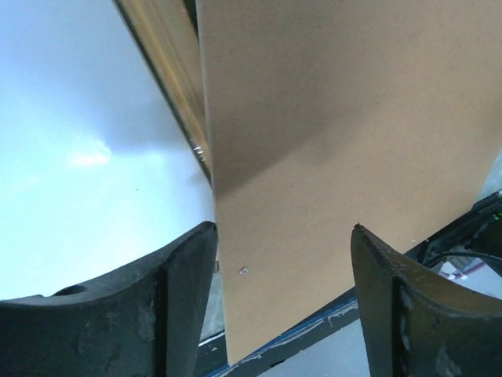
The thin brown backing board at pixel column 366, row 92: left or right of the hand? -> right
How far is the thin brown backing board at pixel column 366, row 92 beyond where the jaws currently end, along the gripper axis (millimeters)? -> approx. 76 mm
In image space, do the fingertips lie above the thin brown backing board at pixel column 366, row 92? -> no
